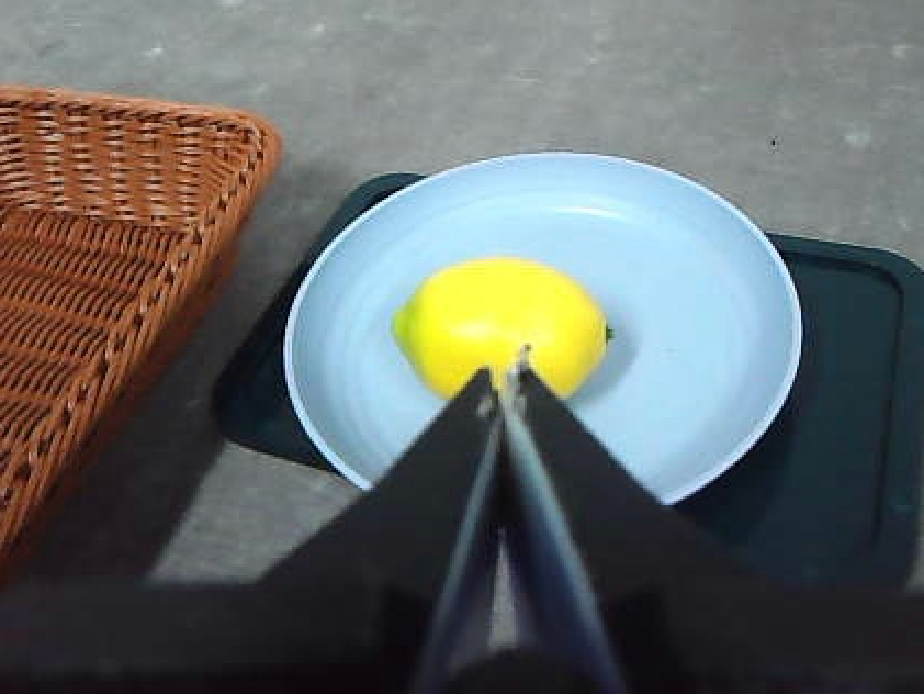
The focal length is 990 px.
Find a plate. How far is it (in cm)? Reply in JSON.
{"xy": [688, 277], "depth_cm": 40.7}
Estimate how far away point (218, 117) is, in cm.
44.0
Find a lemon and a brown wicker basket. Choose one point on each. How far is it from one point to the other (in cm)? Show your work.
Lemon: at (477, 310), depth ≈ 34.5 cm
Brown wicker basket: at (9, 266), depth ≈ 45.7 cm
Gap across the image ≈ 21.7 cm
Depth gap = 45.7 − 34.5 = 11.2 cm
Distance = √(gap across the image² + depth gap²) = √(21.7² + 11.2²) = 24.4 cm
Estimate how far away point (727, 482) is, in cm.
34.6
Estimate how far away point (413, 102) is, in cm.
54.9
